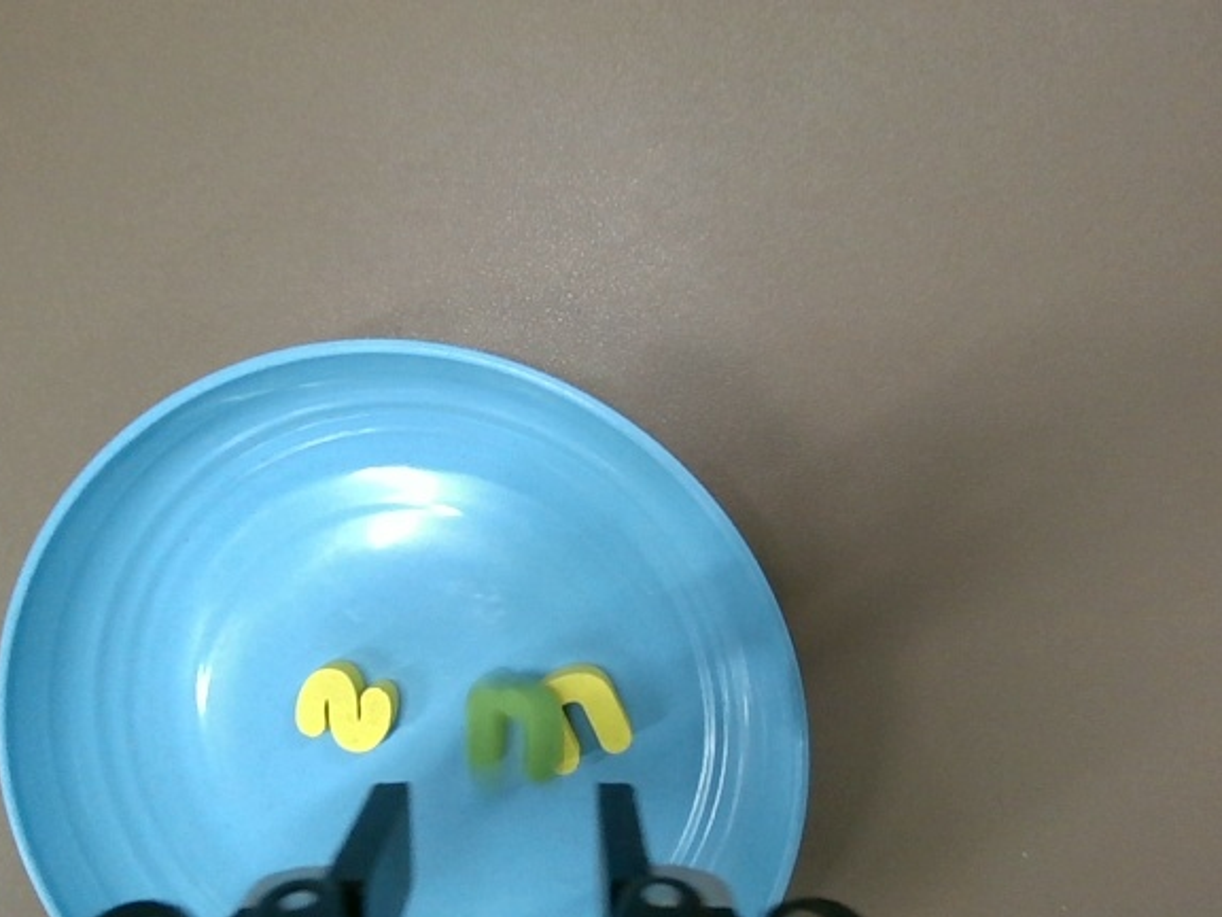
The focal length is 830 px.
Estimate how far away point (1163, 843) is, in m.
0.209
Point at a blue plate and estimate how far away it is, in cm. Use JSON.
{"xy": [425, 514], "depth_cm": 20.7}
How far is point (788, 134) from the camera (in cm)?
19.4
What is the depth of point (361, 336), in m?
0.209
